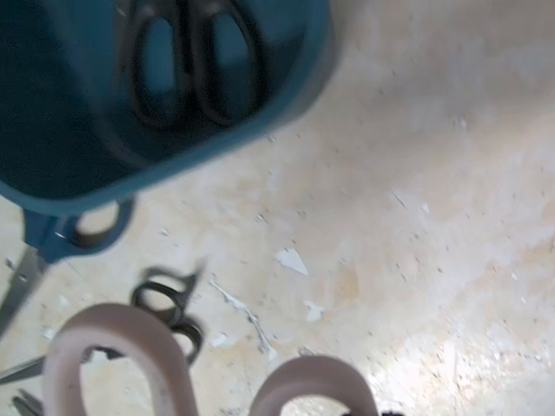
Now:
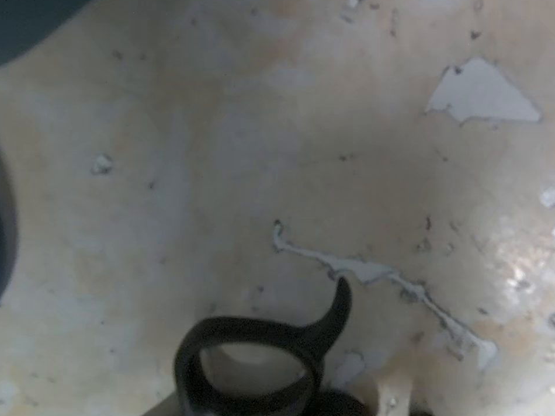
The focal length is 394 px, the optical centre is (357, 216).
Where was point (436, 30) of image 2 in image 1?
[272, 239]
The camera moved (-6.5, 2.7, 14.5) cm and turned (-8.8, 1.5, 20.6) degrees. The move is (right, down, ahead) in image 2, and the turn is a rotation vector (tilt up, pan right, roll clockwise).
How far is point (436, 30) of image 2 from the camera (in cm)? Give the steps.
In image 1: (272, 239)
Lens distortion: small, but non-square pixels can throw off triangulation
Estimated depth ~ 7.0 cm
